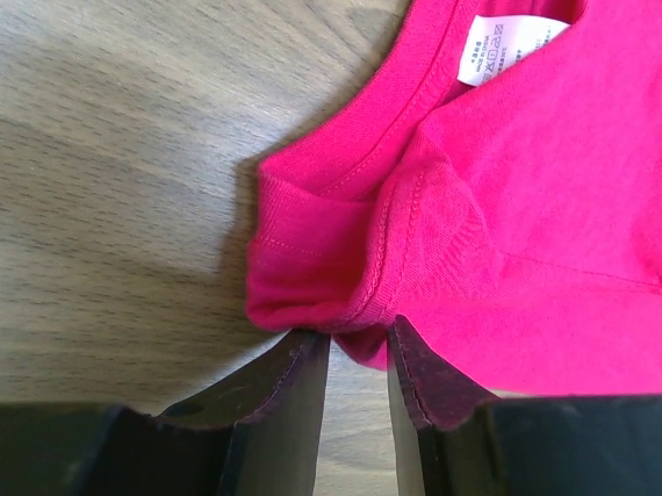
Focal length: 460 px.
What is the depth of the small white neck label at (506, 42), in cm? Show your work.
True span ≈ 1.9 cm
Endpoints: (491, 17), (518, 60)
Apparent span = √((518 − 491)² + (60 − 17)²) = 51 px
Depth = focal length × true span / apparent span = 460 × 1.9 / 51 = 17.1 cm
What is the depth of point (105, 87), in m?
0.106
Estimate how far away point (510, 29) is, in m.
0.165
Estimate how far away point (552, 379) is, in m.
0.246
